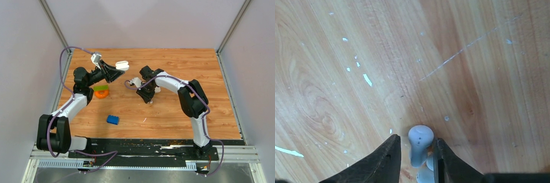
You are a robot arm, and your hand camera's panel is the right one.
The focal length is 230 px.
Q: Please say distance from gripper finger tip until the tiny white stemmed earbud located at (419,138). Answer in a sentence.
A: The gap between the jaw tips and the tiny white stemmed earbud located at (419,138) is about 0.1 inches.
